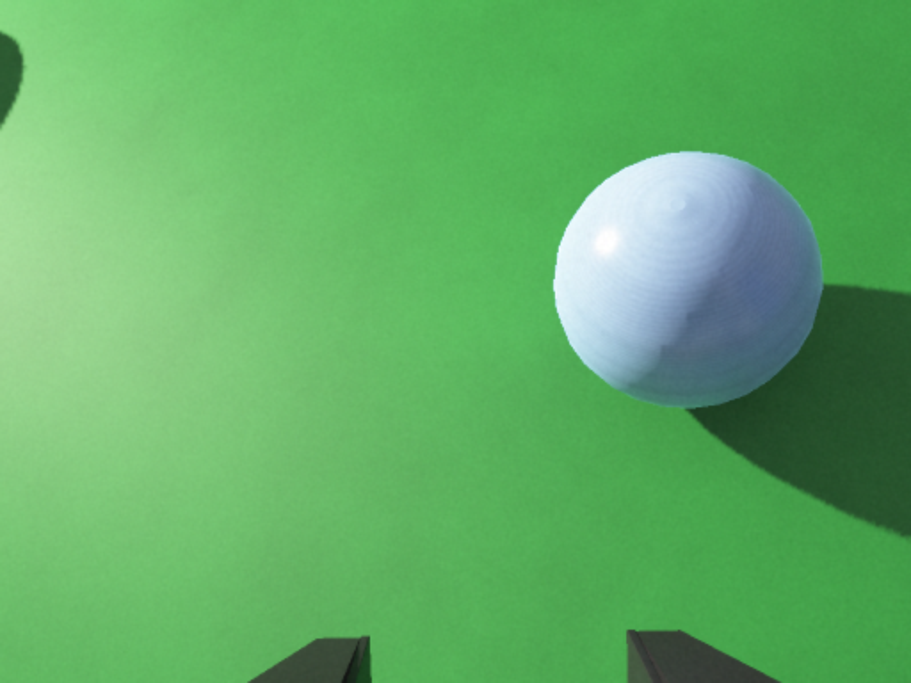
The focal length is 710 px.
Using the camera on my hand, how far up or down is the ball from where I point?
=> up: 5.5cm
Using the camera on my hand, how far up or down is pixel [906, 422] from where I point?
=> up: 2.8cm
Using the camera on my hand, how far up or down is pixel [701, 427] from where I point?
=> up: 2.5cm
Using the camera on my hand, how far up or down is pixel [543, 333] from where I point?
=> up: 4.4cm
